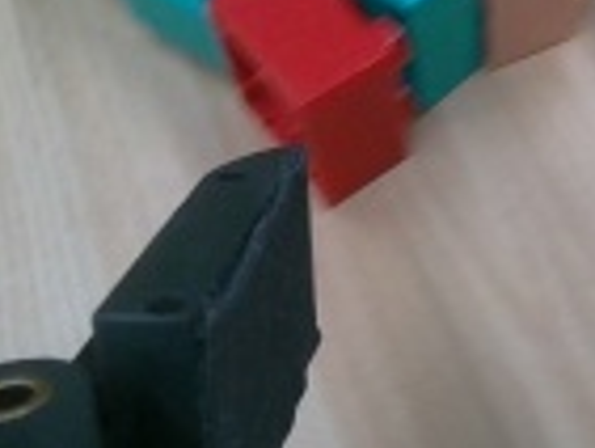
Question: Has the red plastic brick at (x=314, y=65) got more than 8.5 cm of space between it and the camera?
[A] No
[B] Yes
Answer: B

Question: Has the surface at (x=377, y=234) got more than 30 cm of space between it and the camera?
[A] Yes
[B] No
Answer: B

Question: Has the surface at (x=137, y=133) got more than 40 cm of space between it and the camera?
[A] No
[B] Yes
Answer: A

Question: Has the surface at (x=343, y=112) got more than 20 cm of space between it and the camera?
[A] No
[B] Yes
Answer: A

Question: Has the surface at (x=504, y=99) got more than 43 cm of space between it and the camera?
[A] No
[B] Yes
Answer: A

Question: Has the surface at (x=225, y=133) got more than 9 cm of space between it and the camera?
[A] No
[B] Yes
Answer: B

